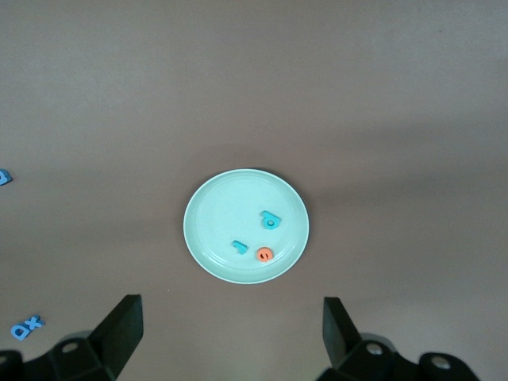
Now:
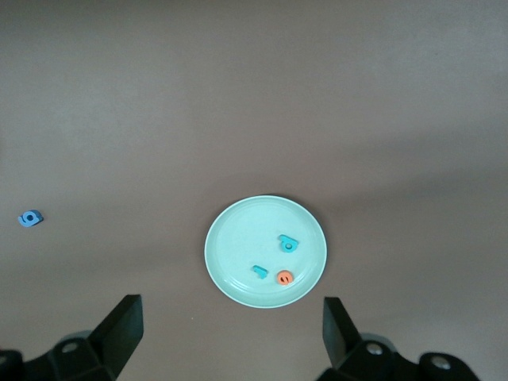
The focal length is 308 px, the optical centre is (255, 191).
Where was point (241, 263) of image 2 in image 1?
[221, 238]
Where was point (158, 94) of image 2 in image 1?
[141, 51]
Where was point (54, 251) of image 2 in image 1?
[24, 214]
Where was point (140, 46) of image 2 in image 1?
out of view
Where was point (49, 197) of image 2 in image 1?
[19, 156]
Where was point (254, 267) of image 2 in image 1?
[234, 242]
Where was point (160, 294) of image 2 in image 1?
[136, 264]
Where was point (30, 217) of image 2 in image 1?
out of view
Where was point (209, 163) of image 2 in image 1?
[193, 131]
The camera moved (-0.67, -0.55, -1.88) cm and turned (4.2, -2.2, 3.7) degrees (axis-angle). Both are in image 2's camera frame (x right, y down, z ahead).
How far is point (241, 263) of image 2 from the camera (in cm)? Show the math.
Match in image 1: (221, 238)
Lens distortion: small
Without the rotation = (221, 238) rotated by (-4.2, 2.2, -3.7) degrees = (236, 263)
Parallax in x = 236 - 241 = -5 px, too small to triangulate
Estimated depth ~ 52.6 cm
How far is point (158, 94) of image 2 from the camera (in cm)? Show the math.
Match in image 1: (141, 51)
Lens distortion: small
Without the rotation = (141, 51) rotated by (-4.2, 2.2, -3.7) degrees = (150, 86)
Parallax in x = 150 - 158 = -8 px, too small to triangulate
Estimated depth ~ 46.7 cm
